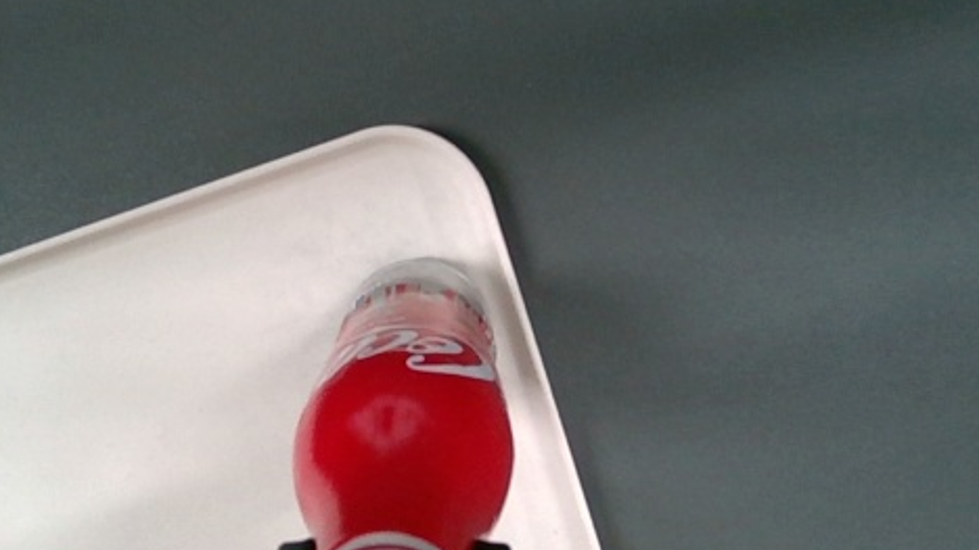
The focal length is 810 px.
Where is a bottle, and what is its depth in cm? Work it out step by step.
Pixel: (400, 438)
Edges: (303, 515), (497, 519)
Size in pixels = √((497 - 303)² + (519 - 515)²) = 194 px
True size ≈ 4.0 cm
Distance = focal length × true size / size in pixels = 810 × 4.0 / 194 = 16.7 cm
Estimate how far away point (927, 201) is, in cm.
27.2
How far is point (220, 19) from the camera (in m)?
0.27
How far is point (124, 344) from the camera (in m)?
0.29
